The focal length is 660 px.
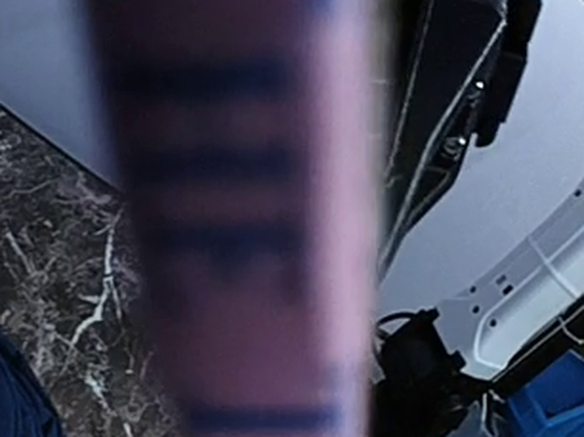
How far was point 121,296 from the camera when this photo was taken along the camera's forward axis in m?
0.51

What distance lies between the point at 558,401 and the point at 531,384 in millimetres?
82

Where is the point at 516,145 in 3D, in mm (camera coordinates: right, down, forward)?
(240, -75, 671)

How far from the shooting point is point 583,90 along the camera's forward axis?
0.64 meters

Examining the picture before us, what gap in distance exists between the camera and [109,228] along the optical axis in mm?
566

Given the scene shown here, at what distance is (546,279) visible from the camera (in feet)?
1.48

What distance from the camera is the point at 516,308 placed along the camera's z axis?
0.46 meters

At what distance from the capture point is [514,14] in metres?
0.17

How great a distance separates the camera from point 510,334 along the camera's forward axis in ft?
1.55

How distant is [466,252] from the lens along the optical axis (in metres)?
0.74

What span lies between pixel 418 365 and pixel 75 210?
1.036 feet

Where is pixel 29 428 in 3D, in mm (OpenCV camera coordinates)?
(-129, 106, 296)

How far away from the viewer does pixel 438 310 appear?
0.52 meters

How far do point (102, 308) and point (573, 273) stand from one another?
353mm

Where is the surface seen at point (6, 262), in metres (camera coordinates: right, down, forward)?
(-0.208, 0.035, 0.448)

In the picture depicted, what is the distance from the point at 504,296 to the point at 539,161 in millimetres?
264
